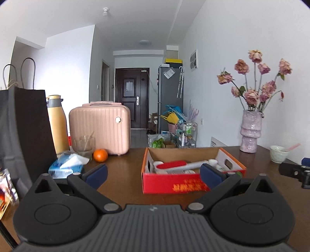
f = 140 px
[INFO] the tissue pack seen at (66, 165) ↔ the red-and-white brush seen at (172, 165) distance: 0.381 meters.
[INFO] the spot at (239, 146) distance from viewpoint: 0.833 meters.
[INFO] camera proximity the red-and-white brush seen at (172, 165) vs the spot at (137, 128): The red-and-white brush seen at (172, 165).
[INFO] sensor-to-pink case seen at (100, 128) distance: 0.644 meters.
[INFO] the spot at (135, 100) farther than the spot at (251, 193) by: 4.907 meters.
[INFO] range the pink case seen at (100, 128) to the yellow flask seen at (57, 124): 0.248 meters.
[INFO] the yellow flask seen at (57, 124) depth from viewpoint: 0.628 meters.
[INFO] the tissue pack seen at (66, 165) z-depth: 0.405 meters.
